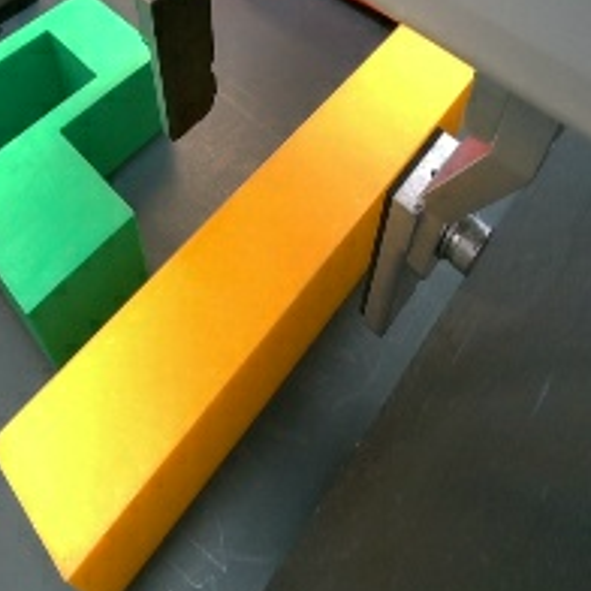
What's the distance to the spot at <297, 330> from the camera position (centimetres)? 15.6 centimetres
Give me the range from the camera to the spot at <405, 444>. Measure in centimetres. 14.0 centimetres
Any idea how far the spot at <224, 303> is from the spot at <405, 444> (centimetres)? 6.1 centimetres
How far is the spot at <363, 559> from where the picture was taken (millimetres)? 120 millimetres
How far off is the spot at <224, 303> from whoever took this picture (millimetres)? 141 millimetres
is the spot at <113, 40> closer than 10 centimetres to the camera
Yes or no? no
